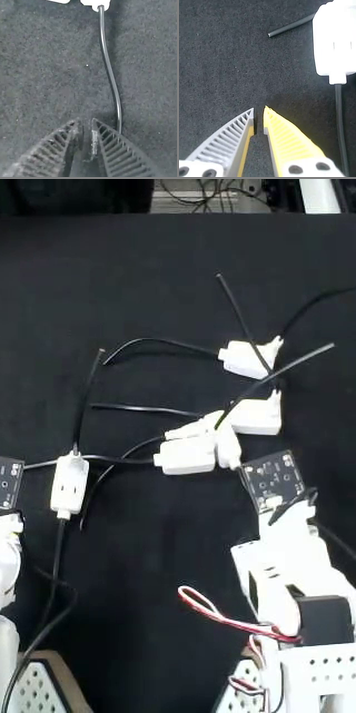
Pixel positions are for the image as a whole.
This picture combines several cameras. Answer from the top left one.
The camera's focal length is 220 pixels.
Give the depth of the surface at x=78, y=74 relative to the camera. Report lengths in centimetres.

Its depth is about 14.3 cm.

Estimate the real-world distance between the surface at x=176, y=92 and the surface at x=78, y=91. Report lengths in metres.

About 0.064 m apart.

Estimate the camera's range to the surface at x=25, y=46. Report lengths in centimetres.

Roughly 14.4 cm.

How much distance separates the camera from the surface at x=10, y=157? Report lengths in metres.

Roughly 0.137 m from the viewpoint.

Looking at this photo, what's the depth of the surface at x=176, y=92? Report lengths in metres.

Looks like 0.143 m.

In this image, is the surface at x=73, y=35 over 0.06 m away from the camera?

Yes

